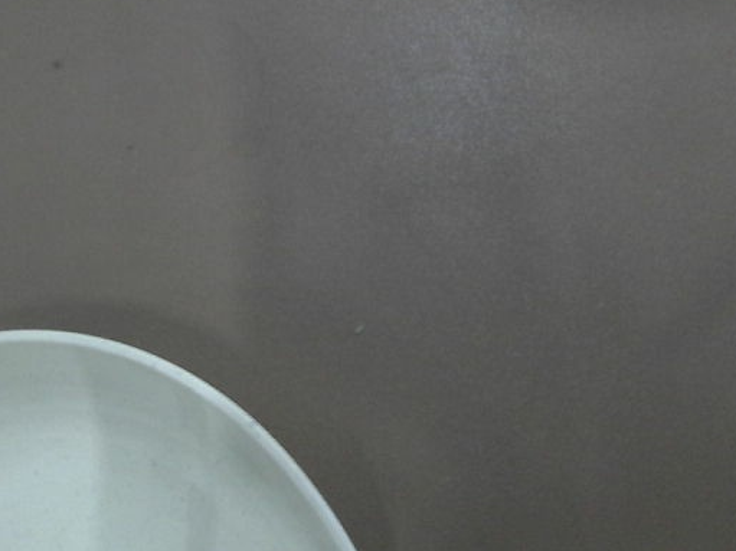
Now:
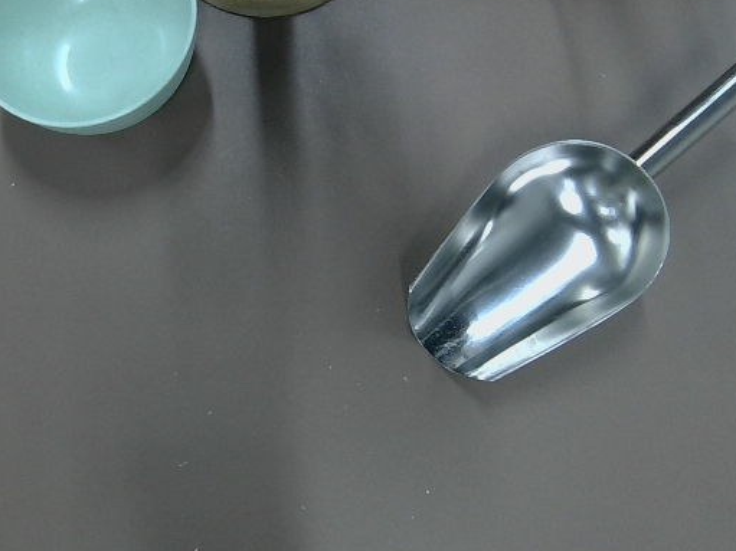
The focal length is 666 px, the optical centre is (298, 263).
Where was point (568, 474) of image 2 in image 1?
out of view
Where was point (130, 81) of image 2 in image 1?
out of view
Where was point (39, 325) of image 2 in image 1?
[527, 217]
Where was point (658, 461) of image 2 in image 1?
out of view
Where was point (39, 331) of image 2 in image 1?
[529, 229]
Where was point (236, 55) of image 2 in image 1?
out of view
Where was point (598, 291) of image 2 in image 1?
out of view
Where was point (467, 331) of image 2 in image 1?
out of view
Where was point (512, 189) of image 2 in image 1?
out of view
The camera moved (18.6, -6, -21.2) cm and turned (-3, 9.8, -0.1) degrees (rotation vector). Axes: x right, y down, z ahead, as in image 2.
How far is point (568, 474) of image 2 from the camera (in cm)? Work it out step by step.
Same point in image 1: out of view, so can't triangulate
Estimated depth: about 37.2 cm
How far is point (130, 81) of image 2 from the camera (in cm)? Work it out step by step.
Same point in image 1: out of view, so can't triangulate
Estimated depth: about 41.7 cm
